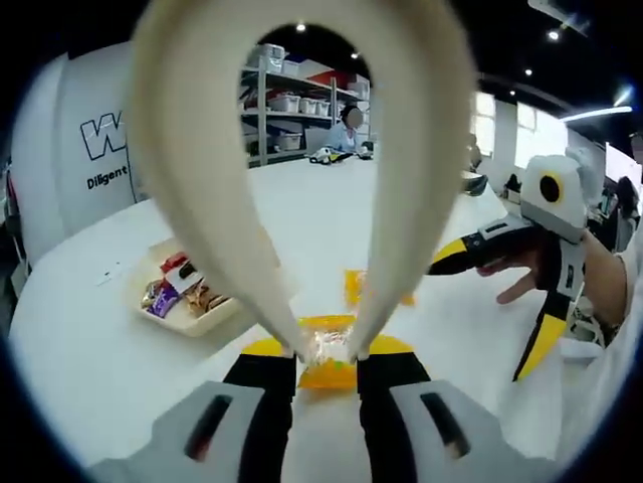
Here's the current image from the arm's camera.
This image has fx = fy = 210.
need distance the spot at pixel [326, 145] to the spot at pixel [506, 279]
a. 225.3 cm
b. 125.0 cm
a.
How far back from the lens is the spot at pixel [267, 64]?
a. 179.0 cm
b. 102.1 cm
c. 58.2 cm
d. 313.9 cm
a.
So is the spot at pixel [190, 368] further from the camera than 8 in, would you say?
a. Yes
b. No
b.
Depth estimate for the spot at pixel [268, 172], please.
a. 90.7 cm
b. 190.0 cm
a.
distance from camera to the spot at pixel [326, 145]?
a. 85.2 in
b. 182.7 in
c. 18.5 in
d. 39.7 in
a.
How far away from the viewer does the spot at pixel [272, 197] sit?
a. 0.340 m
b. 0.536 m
b.
